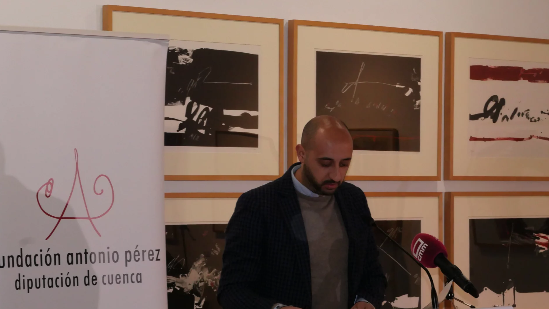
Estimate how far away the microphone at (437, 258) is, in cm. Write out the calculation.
Opposite edges: (414, 236), (476, 298)
Real size parallel to the image plane ≈ 26.4 cm
Apparent size = √((476 − 414)² + (298 − 236)²) = 88 px
Focal length ≈ 1550 px
Depth = focal length × real size ÷ apparent size = 1550 × 26.4 ÷ 88 = 465.0 cm
